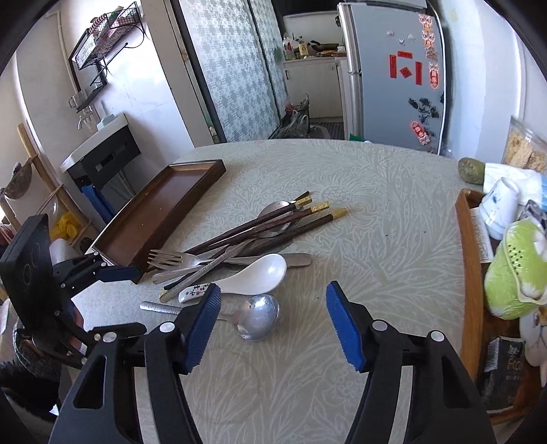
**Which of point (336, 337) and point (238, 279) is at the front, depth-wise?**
Point (336, 337), I think.

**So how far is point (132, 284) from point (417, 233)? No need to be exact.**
39 centimeters

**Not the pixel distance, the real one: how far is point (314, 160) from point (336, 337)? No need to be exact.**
Around 30 centimeters, point to point.

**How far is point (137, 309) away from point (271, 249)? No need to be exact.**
Somewhere around 20 centimeters.

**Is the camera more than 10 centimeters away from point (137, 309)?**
Yes.

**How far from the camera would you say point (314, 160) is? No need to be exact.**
About 36 centimeters.

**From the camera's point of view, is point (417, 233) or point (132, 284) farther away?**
Point (132, 284).

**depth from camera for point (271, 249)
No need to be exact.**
Estimated at 24 centimeters.

